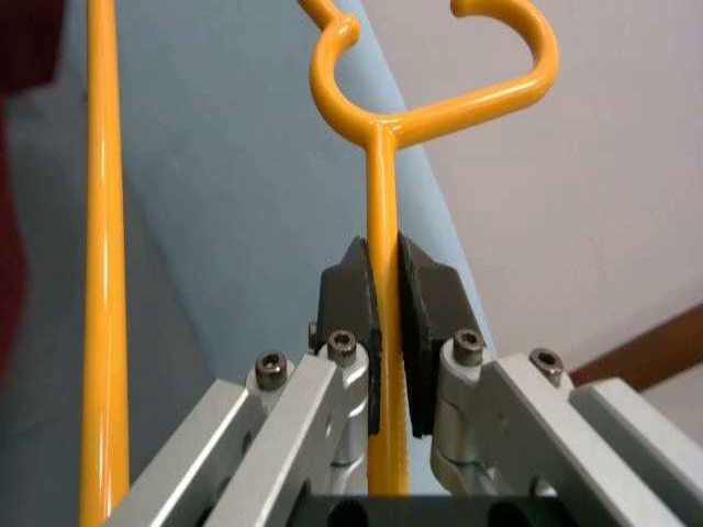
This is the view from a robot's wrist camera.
The image puts the surface at (669, 170) at a depth of 487 mm.
A string stretched from the surface at (415, 198) to the surface at (201, 100) would measure 312 mm.
In camera coordinates, the surface at (415, 198) has a depth of 472 mm.
Measured from the camera, the surface at (201, 100) is 494 mm away.
Looking through the camera, the surface at (522, 336) is about 565 mm away.
The distance separating the surface at (669, 170) and the surface at (638, 45) is roughly 135 mm.
The surface at (594, 309) has a depth from the camera of 534 mm.
